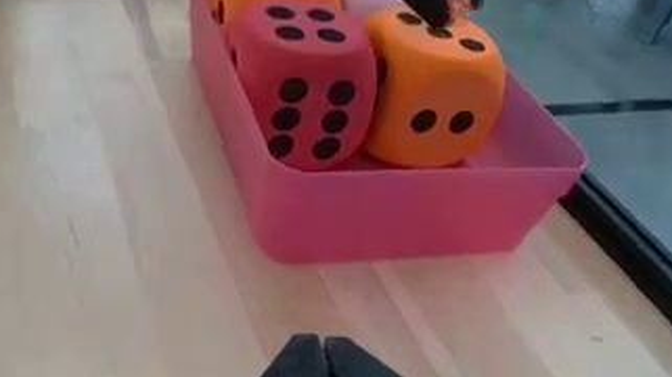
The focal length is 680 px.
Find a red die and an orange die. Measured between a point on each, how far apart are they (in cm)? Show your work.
Red die: at (308, 76), depth ≈ 37.5 cm
Orange die: at (436, 86), depth ≈ 39.7 cm
Gap across the image ≈ 7.6 cm
Depth gap = 39.7 − 37.5 = 2.2 cm
Distance = √(gap across the image² + depth gap²) = √(7.6² + 2.2²) = 7.9 cm
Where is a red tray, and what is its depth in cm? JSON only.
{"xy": [405, 214], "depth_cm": 35.6}
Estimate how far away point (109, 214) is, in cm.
36.9
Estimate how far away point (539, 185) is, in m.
0.360
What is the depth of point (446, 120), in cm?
41.3
